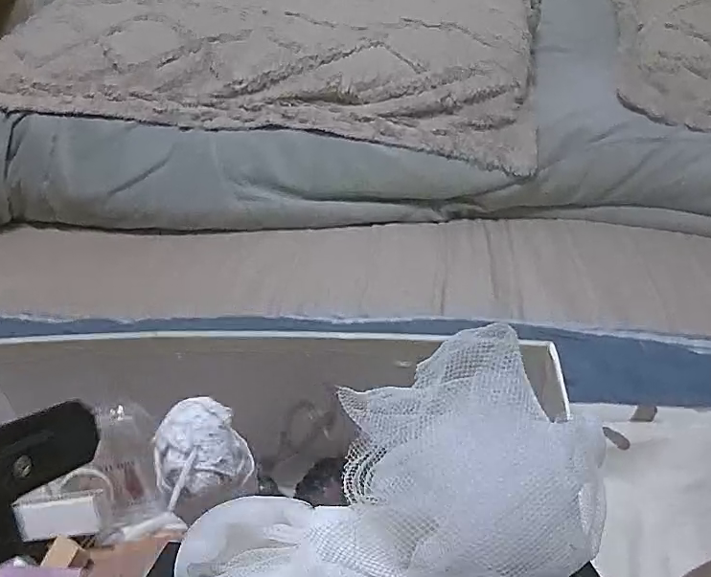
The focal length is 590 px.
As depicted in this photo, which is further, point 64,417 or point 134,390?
point 134,390

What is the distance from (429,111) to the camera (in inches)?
22.77

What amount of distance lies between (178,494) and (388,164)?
425 millimetres

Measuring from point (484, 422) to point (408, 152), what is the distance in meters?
0.513

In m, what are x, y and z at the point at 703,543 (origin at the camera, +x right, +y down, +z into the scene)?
(0.190, 0.131, 0.258)

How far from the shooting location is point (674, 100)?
0.557 meters

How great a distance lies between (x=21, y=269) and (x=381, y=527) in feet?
2.002

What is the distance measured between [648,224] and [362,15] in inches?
15.06

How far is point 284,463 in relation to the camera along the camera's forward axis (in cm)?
28.1

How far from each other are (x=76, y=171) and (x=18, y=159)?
3.26 inches

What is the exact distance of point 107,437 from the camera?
0.957 ft

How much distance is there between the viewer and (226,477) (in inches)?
8.67

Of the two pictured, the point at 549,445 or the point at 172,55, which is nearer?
the point at 549,445

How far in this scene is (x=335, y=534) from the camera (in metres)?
0.092

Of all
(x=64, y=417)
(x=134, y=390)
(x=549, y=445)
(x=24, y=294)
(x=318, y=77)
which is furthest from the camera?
(x=318, y=77)

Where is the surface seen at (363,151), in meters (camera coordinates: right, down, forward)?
(0.007, -0.137, 0.580)

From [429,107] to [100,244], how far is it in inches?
14.64

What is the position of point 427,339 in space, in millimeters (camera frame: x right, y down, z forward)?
(30, 21, 247)

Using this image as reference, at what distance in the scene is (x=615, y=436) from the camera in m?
0.300

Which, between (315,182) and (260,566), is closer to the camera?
(260,566)

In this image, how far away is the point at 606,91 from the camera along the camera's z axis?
592 mm

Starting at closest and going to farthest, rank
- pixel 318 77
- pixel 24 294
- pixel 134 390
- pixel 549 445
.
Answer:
1. pixel 549 445
2. pixel 134 390
3. pixel 24 294
4. pixel 318 77

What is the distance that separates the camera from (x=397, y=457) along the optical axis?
8.7 cm
